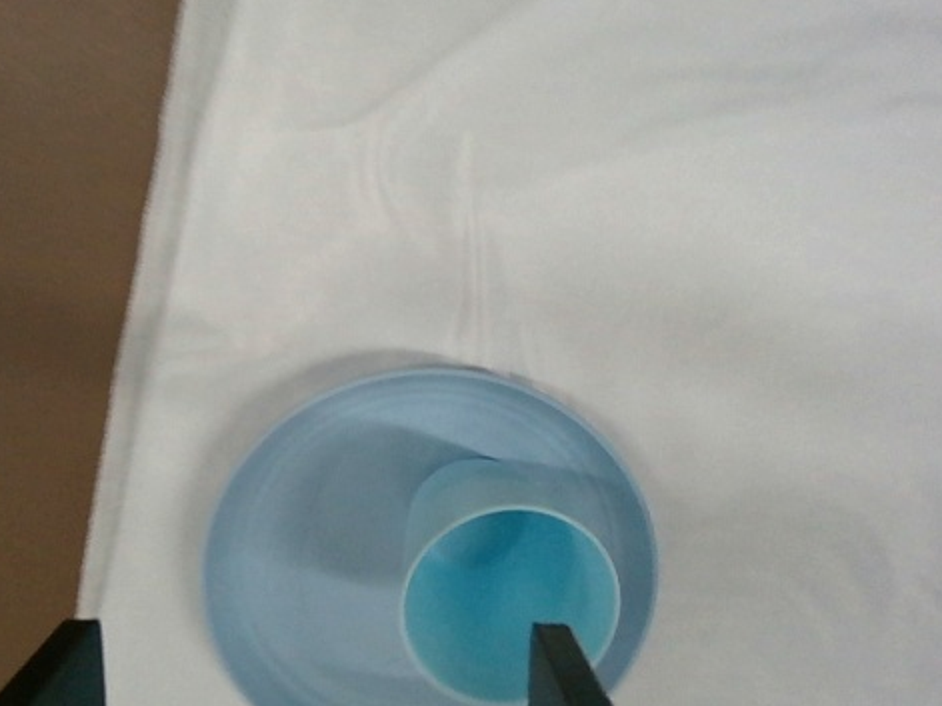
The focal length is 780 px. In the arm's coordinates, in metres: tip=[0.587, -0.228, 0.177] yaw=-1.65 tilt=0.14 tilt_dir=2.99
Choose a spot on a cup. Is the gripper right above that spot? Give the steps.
Cup: at (507, 555)
Where the gripper would land: (344, 428)
Error right in the picture ~ 0.070 m
Error up in the picture ~ -0.056 m
Picture right, in the arm's axes = (cos(yaw), sin(yaw)) = (cos(-1.65), sin(-1.65)) = (-0.079, -0.997)
Picture up, in the arm's axes = (-sin(yaw), cos(yaw)) = (0.997, -0.079)
Move = error right * picture right + error up * picture up = 0.070 * (-0.079, -0.997) + (-0.056) * (0.997, -0.079) = (-0.061, -0.065) m
Goal = tip + move = (0.587, -0.228) + (-0.061, -0.065) = (0.526, -0.293) m
Length of the move = sqrt((-0.061)**2 + (-0.065)**2) = 0.089 m
Lined up (within 0.02 m)? 0.089 >= 0.02, so no
